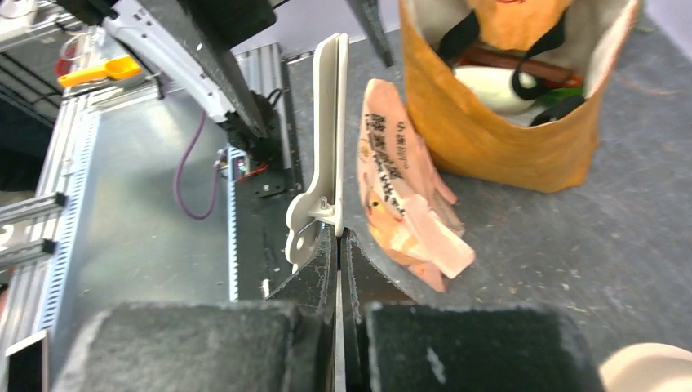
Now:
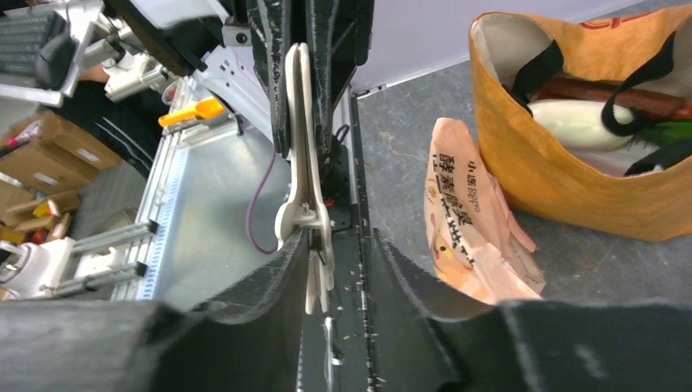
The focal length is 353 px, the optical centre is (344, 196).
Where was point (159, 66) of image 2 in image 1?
[53, 17]
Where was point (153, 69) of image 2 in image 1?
[44, 21]
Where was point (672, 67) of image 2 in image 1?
[563, 40]
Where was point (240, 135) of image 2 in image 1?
[161, 100]
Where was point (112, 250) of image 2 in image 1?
[8, 227]
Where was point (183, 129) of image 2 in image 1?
[91, 91]
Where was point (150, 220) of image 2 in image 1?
[57, 193]
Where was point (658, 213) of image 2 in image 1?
[552, 163]
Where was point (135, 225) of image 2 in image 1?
[36, 199]
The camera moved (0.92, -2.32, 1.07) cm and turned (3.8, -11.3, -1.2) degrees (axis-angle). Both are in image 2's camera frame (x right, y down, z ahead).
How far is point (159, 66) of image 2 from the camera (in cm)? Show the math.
Match in image 1: (53, 17)
Lens distortion: small
Corrected for the turn = (53, 17) rotated by (-3.8, 11.3, 1.2) degrees = (164, 61)
Parallax in x = 164 - 159 = 5 px, too small to triangulate
Depth ~ 126.3 cm
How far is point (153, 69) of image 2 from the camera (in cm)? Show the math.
Match in image 1: (44, 21)
Lens distortion: small
Corrected for the turn = (44, 21) rotated by (-3.8, 11.3, 1.2) degrees = (157, 64)
Parallax in y = 64 - 69 = -5 px, too small to triangulate
Depth ~ 129.6 cm
